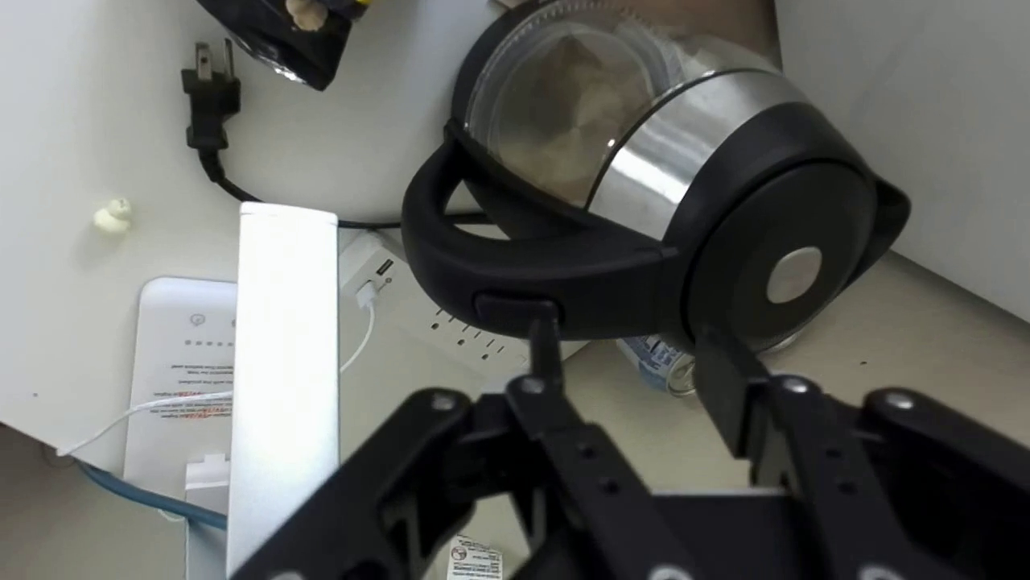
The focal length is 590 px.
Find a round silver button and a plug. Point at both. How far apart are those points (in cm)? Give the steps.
Round silver button: at (795, 272), depth ≈ 24.1 cm
Plug: at (209, 85), depth ≈ 30.5 cm
Offset across the image ≈ 28.9 cm
Depth offset = 30.5 - 24.1 = 6.4 cm
Straight-line distance = √(offset across the image² + depth offset²) = √(28.9² + 6.4²) = 29.6 cm
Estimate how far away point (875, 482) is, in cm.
8.9
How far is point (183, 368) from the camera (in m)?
0.386
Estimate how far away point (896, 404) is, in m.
0.116
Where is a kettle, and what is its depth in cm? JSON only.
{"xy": [692, 210], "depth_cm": 22.3}
